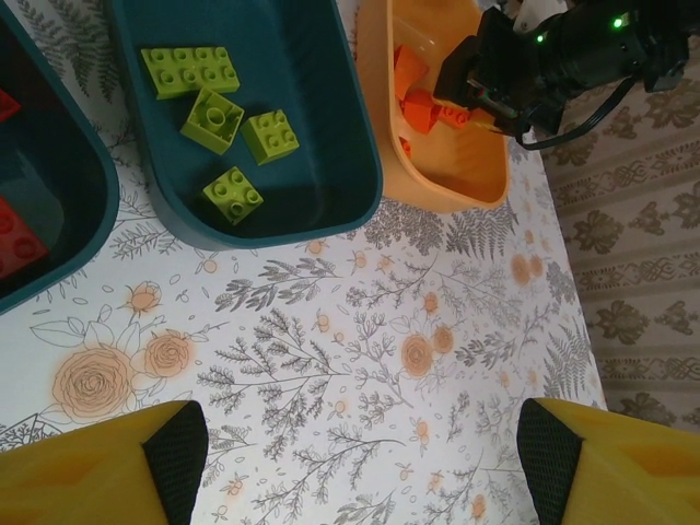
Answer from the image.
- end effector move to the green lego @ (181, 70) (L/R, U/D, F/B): left 4.9 in / up 2.5 in / forward 10.2 in
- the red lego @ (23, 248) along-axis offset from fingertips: 5.0 in
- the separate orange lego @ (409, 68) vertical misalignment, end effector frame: up 2.4 in
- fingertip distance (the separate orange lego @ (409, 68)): 16.0 in
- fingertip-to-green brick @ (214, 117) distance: 10.5 in
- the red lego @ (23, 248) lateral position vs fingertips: left 6.7 in
